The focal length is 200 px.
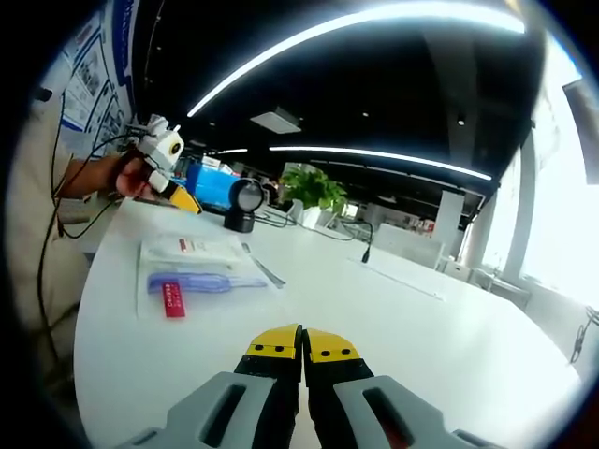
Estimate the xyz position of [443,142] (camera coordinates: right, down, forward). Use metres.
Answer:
(2.364, -1.580, 2.719)

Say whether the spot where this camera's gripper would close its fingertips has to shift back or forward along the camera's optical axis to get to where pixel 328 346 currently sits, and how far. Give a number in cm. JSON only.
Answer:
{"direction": "back", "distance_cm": 4.7}

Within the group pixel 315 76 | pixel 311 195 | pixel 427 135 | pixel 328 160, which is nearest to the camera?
pixel 311 195

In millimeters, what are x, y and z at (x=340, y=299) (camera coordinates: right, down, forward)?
(41, 97, 264)

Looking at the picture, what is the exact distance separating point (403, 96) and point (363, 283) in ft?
9.69

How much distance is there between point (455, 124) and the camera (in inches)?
83.70

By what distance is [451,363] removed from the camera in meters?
0.14

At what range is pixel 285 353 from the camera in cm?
7.4

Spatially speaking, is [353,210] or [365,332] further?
[353,210]

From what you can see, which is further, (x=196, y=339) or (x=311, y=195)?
(x=311, y=195)

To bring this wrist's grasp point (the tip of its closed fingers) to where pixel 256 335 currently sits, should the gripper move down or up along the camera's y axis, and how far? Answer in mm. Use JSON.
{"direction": "down", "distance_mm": 30}

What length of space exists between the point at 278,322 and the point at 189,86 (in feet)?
16.11

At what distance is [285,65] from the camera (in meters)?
2.19

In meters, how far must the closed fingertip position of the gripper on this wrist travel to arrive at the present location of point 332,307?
0.12

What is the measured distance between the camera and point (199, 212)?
10.49 inches

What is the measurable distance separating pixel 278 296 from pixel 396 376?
0.16 metres

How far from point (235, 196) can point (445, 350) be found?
50.6cm

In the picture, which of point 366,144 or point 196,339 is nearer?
point 196,339

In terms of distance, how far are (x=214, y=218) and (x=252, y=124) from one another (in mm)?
5001

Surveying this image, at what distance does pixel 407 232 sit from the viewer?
3.664ft

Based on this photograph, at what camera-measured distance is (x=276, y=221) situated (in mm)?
904

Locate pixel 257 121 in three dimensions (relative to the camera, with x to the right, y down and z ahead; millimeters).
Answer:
(-1237, -2549, 3988)

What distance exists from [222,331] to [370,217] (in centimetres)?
537.0

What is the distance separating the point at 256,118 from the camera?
384.5cm

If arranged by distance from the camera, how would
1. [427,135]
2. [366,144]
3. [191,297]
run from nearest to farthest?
1. [191,297]
2. [427,135]
3. [366,144]

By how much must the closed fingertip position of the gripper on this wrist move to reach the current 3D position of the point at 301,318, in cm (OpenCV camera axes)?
(-2.1, 3.5, 6.3)

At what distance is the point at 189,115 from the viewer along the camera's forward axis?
405.3 cm
